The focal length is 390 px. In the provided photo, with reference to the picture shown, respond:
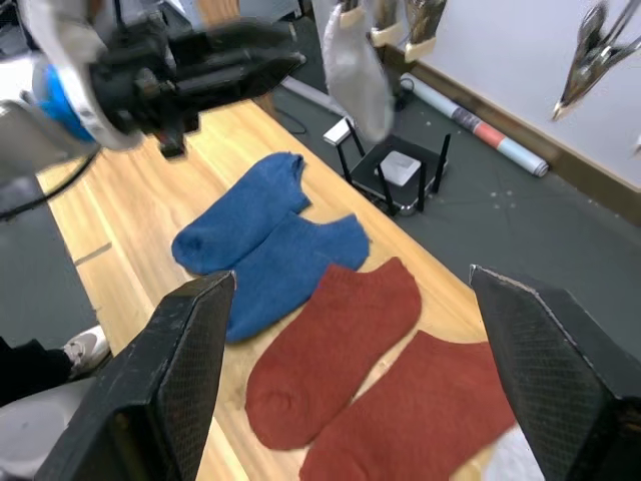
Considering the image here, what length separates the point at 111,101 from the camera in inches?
8.14

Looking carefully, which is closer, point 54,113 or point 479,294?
point 479,294

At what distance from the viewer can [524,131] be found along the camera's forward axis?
1.158 metres

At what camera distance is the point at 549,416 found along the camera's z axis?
7.0cm

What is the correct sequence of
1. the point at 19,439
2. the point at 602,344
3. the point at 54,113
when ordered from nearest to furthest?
1. the point at 602,344
2. the point at 54,113
3. the point at 19,439

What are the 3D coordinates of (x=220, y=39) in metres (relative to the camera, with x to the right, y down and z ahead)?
(-0.057, -0.113, 0.219)

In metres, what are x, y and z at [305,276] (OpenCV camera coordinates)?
(-0.016, 0.036, 0.382)

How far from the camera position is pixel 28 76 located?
208 millimetres

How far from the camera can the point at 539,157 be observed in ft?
3.780

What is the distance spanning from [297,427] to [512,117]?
3.831 ft

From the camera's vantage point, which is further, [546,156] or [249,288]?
[546,156]

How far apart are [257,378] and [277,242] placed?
5.48 inches

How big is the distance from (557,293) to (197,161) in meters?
0.480

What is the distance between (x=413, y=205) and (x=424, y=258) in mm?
773

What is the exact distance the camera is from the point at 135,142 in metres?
0.237

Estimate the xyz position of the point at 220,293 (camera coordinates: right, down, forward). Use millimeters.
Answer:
(-24, 13, 93)

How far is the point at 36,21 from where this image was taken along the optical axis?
0.185 metres

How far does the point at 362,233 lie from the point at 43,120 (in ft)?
0.895

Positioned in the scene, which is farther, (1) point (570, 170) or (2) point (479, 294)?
(1) point (570, 170)

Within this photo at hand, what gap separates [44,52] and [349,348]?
292 millimetres

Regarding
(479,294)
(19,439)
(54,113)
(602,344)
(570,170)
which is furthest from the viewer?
(570,170)

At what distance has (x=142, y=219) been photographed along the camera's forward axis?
0.465m

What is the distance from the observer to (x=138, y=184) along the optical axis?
1.633 ft
